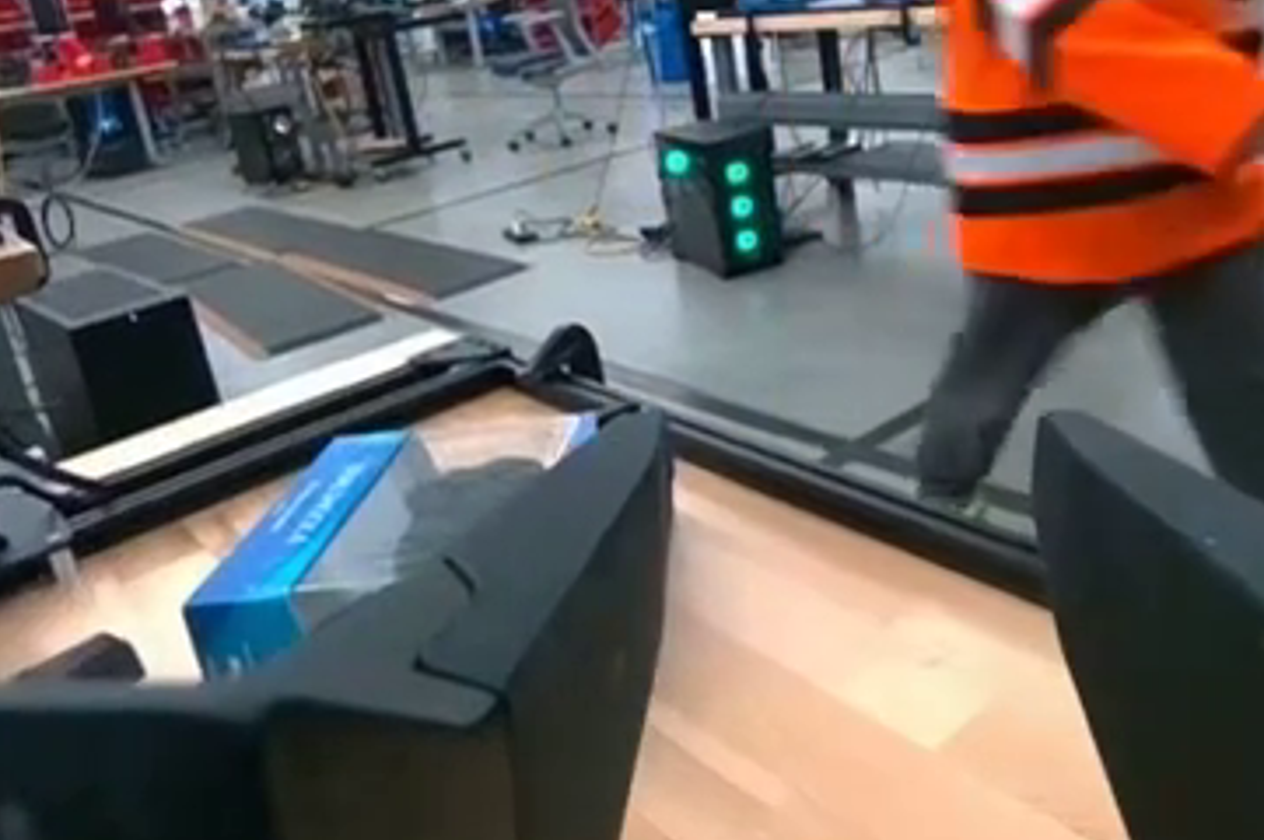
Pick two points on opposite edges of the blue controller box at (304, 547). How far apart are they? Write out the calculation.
Physical size ≈ 19.4 cm
Opposite edges: (187, 618), (520, 417)
Size in pixels = √((520 − 187)² + (618 − 417)²) = 389 px
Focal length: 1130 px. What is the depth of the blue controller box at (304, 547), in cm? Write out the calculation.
Depth = focal length × physical size / size in pixels = 1130 × 19.4 / 389 = 56.4 cm
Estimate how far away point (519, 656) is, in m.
0.062
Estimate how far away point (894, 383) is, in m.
2.668
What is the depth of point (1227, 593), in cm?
7.2
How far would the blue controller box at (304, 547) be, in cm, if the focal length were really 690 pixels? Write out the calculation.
Depth = focal length × physical size / size in pixels = 690 × 19.4 / 389 = 34.4 cm
